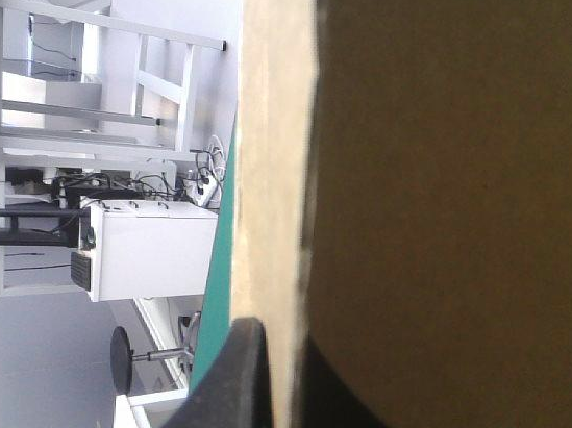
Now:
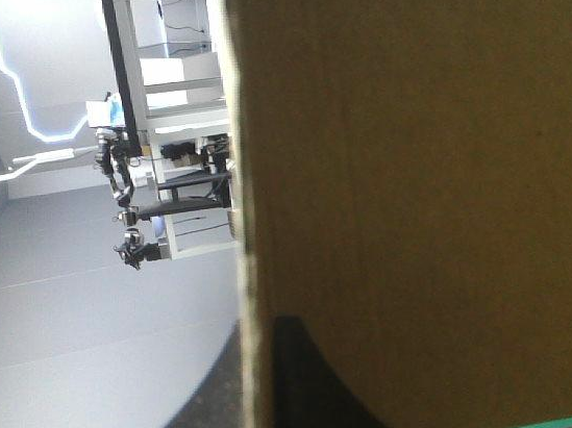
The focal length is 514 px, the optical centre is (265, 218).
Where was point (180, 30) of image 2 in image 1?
[49, 52]
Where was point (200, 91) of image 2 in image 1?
[60, 118]
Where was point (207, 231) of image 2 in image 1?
[43, 270]
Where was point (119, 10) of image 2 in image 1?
out of view
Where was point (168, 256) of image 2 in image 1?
out of view
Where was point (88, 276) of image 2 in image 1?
out of view
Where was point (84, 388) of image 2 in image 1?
out of view
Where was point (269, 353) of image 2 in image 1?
on the gripper
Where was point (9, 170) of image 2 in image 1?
out of view
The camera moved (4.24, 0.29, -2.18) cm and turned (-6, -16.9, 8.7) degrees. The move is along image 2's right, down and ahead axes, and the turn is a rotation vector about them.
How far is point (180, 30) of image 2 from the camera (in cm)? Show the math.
Same point in image 1: (49, 52)
Lens distortion: small
Corrected for the turn = (49, 52) rotated by (6, 16.9, -8.7) degrees = (182, 29)
Shift in x = 182 - 180 = 2 px, too small to triangulate
Depth by eye ≈ 518.3 cm
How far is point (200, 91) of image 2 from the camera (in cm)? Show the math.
Same point in image 1: (60, 118)
Lens distortion: small
Corrected for the turn = (60, 118) rotated by (6, 16.9, -8.7) degrees = (203, 90)
Shift in x = 203 - 200 = 3 px, too small to triangulate
Depth by eye ≈ 356.0 cm
